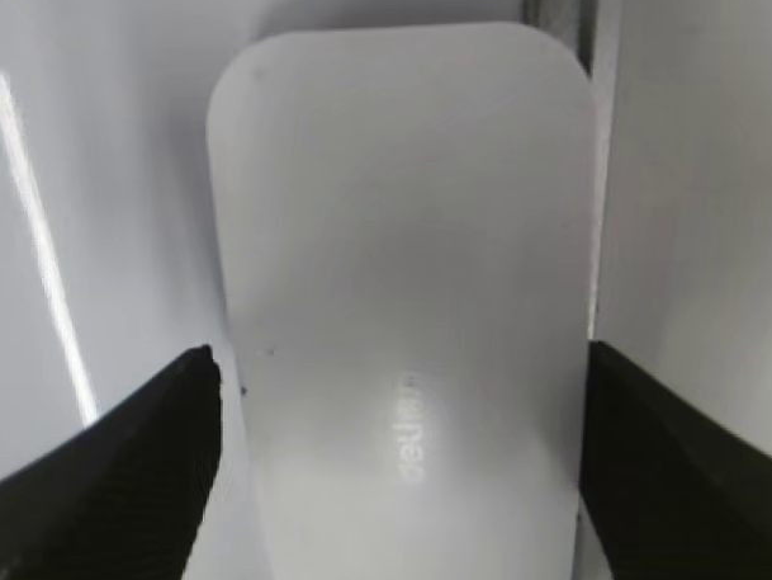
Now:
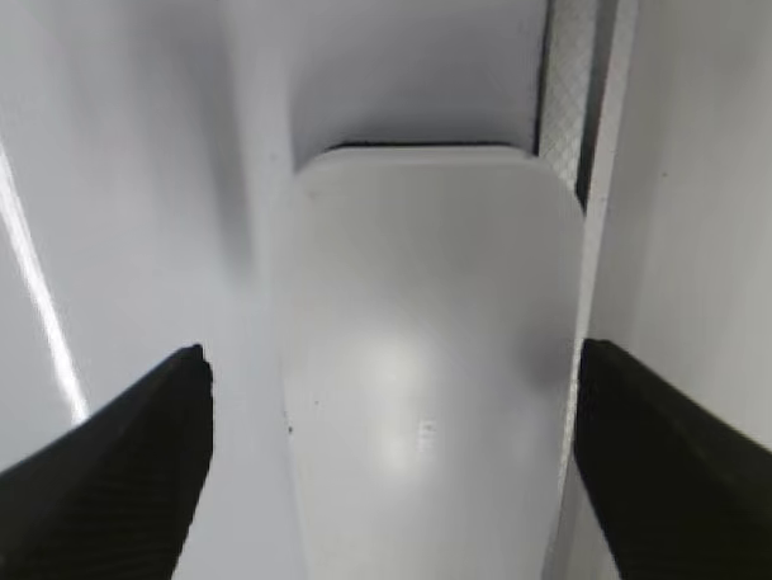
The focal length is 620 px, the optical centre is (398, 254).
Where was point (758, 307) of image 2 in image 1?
out of view
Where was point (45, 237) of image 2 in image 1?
out of view
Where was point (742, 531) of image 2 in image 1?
on the gripper
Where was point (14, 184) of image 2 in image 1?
out of view
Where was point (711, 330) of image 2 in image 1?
out of view
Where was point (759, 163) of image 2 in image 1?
out of view
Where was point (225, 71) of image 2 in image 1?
out of view
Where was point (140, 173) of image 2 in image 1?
out of view
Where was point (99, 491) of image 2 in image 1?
on the gripper
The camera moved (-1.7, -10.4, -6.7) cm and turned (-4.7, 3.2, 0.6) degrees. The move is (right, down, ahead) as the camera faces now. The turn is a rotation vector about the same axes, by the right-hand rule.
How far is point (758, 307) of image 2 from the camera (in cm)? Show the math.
Match in image 1: out of view, so can't triangulate
Depth by eye ≈ 17.7 cm
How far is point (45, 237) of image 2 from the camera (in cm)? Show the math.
Match in image 1: out of view, so can't triangulate
Depth by eye ≈ 15.4 cm
